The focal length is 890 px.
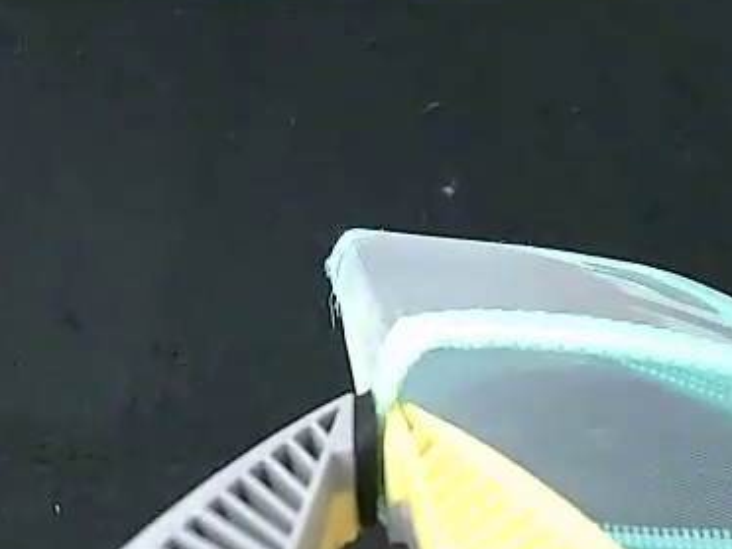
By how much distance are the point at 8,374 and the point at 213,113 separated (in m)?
0.124

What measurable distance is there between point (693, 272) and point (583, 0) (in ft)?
0.448

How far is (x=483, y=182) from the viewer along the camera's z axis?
33.8 cm

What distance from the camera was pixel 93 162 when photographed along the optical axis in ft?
1.146

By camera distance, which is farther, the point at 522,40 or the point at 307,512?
the point at 522,40

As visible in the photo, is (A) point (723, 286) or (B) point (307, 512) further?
(A) point (723, 286)

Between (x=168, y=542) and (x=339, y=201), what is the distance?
24.8cm

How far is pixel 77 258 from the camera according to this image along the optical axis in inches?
13.00

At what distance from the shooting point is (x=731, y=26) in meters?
0.374

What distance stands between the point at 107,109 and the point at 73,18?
52mm

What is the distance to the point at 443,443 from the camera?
116 mm

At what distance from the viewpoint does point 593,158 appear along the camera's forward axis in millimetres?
343

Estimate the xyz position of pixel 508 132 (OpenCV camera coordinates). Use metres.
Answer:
(0.056, -0.056, 0.350)

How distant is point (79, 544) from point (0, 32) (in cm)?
21.8

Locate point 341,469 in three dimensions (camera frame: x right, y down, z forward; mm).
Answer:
(-3, 25, 113)

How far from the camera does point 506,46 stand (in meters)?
0.372

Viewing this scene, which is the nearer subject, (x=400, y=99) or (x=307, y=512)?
(x=307, y=512)

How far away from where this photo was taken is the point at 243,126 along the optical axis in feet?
1.165

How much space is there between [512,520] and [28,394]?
24.5 centimetres

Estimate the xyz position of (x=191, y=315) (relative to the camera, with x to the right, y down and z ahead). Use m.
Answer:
(-0.061, 0.014, 0.317)

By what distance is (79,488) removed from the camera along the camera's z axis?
0.291 m
